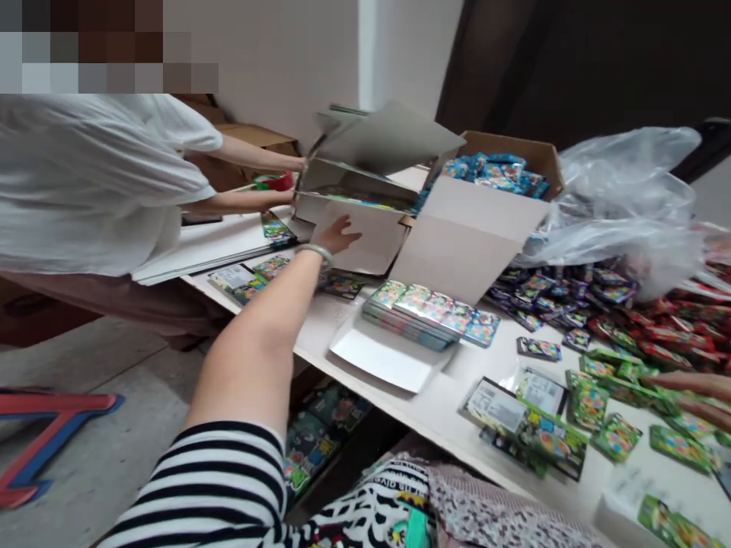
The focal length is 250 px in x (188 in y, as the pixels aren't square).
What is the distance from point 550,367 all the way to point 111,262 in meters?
0.95

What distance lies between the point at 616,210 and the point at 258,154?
949 millimetres

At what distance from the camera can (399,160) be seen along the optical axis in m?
0.57

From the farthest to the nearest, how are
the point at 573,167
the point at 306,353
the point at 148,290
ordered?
the point at 148,290, the point at 573,167, the point at 306,353

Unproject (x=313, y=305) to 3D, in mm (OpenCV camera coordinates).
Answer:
(-116, 98, 575)

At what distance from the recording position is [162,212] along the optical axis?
571mm

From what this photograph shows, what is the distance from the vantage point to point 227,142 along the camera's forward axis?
787 mm

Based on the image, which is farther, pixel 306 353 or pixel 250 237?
pixel 250 237

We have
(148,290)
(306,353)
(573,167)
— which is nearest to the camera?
(306,353)

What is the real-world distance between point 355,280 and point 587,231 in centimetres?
51.9

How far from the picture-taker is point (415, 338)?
1.588 ft

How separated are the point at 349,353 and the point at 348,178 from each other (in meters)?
0.56

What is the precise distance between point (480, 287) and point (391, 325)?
19.9 centimetres

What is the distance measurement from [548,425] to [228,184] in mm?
1778

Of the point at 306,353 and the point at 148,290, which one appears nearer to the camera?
the point at 306,353

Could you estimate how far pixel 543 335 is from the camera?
1.664 feet

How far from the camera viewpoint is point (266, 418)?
0.669 feet

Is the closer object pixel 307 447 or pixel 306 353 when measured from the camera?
pixel 306 353

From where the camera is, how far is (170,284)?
67.1 cm

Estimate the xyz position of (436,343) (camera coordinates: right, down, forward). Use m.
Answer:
(0.138, 0.176, 0.453)

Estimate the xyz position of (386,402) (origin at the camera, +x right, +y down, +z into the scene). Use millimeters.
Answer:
(36, 285, 405)

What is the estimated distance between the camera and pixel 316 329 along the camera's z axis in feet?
1.69

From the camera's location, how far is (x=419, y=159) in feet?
1.84
